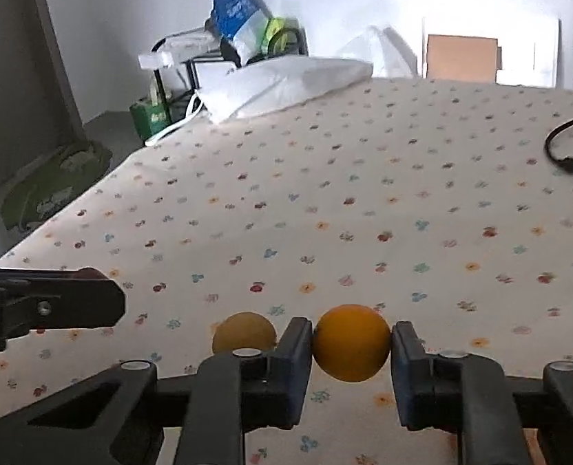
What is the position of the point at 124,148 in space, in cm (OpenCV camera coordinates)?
(-79.0, -39.3, 237.9)

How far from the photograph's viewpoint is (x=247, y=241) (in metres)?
0.292

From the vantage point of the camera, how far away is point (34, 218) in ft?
6.536

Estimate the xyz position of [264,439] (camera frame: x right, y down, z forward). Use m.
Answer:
(-0.010, 0.078, 0.182)

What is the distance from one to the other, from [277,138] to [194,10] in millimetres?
1880

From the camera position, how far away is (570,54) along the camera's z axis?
1.356 m

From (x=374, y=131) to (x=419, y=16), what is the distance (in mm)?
1398

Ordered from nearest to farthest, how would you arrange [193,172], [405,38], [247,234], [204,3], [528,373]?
[528,373], [247,234], [193,172], [405,38], [204,3]

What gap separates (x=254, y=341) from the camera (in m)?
0.196

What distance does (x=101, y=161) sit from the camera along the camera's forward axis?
2.323 metres

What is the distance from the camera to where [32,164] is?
8.167 ft

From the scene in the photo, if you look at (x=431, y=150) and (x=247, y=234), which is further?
(x=431, y=150)

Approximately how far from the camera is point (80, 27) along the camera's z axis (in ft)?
7.811

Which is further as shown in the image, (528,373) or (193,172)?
(193,172)

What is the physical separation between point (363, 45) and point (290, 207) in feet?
4.470

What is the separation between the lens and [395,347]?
11.8 cm

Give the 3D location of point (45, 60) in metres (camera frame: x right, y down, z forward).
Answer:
(-1.282, -0.866, 2.361)

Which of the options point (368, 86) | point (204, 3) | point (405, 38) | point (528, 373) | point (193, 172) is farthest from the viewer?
point (204, 3)

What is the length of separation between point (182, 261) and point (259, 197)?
71 mm

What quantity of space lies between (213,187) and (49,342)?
0.158m

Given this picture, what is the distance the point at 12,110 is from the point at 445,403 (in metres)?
2.711

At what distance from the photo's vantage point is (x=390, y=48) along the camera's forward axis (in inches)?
60.21

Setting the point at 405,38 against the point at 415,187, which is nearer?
the point at 415,187
